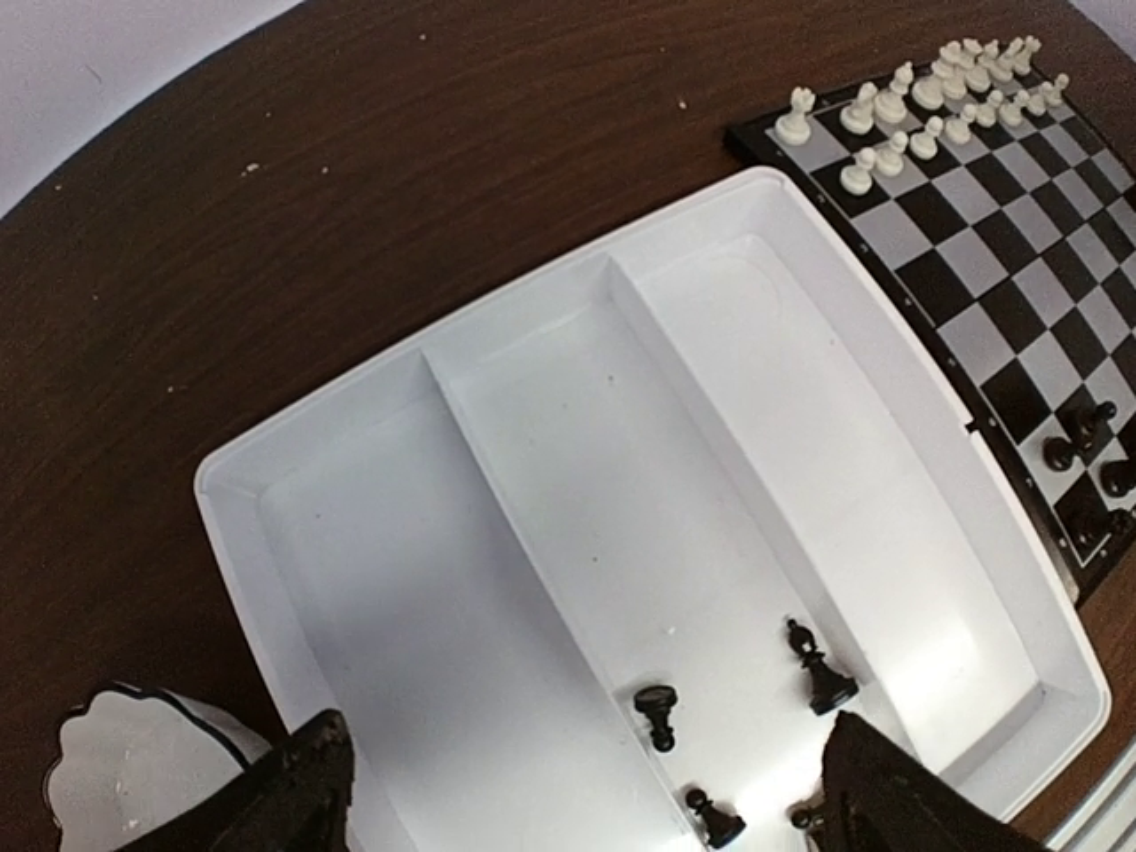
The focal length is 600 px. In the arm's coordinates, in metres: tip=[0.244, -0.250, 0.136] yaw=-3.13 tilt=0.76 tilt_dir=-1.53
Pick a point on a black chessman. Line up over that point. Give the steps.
Black chessman: pixel (835, 687)
Spot straight below the gripper: (597, 695)
Gap right in the image ≈ 0.087 m
Gap up in the image ≈ 0.000 m
Image right, in the arm's axes = (cos(yaw), sin(yaw)) = (cos(-3.13), sin(-3.13)) = (-1.000, -0.012)
Image up, in the arm's axes = (-sin(yaw), cos(yaw)) = (0.012, -1.000)
Move = gap right * image right + gap up * image up = 0.087 * (-1.000, -0.012) + 0.000 * (0.012, -1.000) = (-0.087, -0.001) m
Target = tip + move = (0.244, -0.250) + (-0.087, -0.001) = (0.157, -0.251) m
Length of the move = sqrt((-0.087)^2 + (-0.001)^2) = 0.087 m
Lined up to begin with (within 0.02 m)? 0.087 >= 0.02, so no
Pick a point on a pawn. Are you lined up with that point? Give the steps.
Pawn: pixel (925, 142)
Spot straight below the gripper: (597, 695)
Gap right in the image ≈ 0.173 m
Gap up in the image ≈ 0.251 m
Image right, in the arm's axes = (cos(yaw), sin(yaw)) = (cos(-3.13), sin(-3.13)) = (-1.000, -0.012)
Image up, in the arm's axes = (-sin(yaw), cos(yaw)) = (0.012, -1.000)
Move = gap right * image right + gap up * image up = 0.173 * (-1.000, -0.012) + 0.251 * (0.012, -1.000) = (-0.170, -0.253) m
Target = tip + move = (0.244, -0.250) + (-0.170, -0.253) = (0.074, -0.503) m
Length of the move = sqrt((-0.170)^2 + (-0.253)^2) = 0.305 m
Lined up (within 0.02 m)? 0.305 >= 0.02, so no
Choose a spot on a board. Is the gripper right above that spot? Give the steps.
Board: pixel (1000, 240)
Spot straight below the gripper: (597, 695)
Gap right in the image ≈ 0.207 m
Gap up in the image ≈ 0.199 m
Image right, in the arm's axes = (cos(yaw), sin(yaw)) = (cos(-3.13), sin(-3.13)) = (-1.000, -0.012)
Image up, in the arm's axes = (-sin(yaw), cos(yaw)) = (0.012, -1.000)
Move = gap right * image right + gap up * image up = 0.207 * (-1.000, -0.012) + 0.199 * (0.012, -1.000) = (-0.205, -0.201) m
Target = tip + move = (0.244, -0.250) + (-0.205, -0.201) = (0.039, -0.451) m
Length of the move = sqrt((-0.205)^2 + (-0.201)^2) = 0.287 m
Lined up (within 0.02 m)? 0.287 >= 0.02, so no
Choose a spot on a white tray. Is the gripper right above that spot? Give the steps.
White tray: pixel (687, 439)
Spot straight below the gripper: (597, 695)
Gap right in the image ≈ 0.035 m
Gap up in the image ≈ 0.099 m
Image right, in the arm's axes = (cos(yaw), sin(yaw)) = (cos(-3.13), sin(-3.13)) = (-1.000, -0.012)
Image up, in the arm's axes = (-sin(yaw), cos(yaw)) = (0.012, -1.000)
Move = gap right * image right + gap up * image up = 0.035 * (-1.000, -0.012) + 0.099 * (0.012, -1.000) = (-0.034, -0.099) m
Target = tip + move = (0.244, -0.250) + (-0.034, -0.099) = (0.210, -0.349) m
Length of the move = sqrt((-0.034)^2 + (-0.099)^2) = 0.105 m
Lined up (within 0.02 m)? 0.105 >= 0.02, so no
